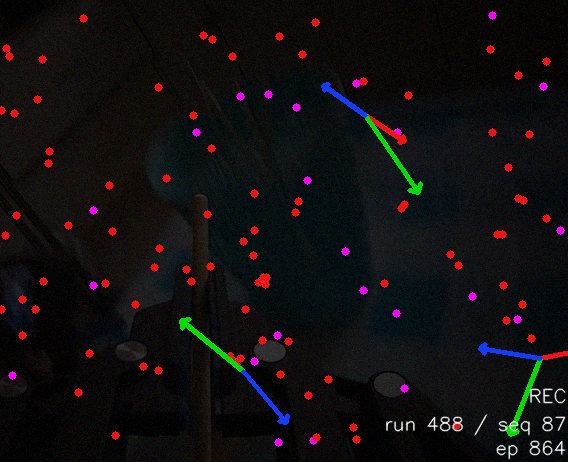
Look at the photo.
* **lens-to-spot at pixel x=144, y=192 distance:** 1438 mm
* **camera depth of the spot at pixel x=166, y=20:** 1218 mm
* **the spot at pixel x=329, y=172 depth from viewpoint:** 194 mm
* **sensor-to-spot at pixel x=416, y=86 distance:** 1117 mm
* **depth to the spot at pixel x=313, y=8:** 1024 mm
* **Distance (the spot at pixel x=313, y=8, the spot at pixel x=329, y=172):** 1048 mm
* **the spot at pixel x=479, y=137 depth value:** 360 mm
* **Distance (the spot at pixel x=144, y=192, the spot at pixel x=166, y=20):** 681 mm
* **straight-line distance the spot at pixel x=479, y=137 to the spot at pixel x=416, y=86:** 865 mm
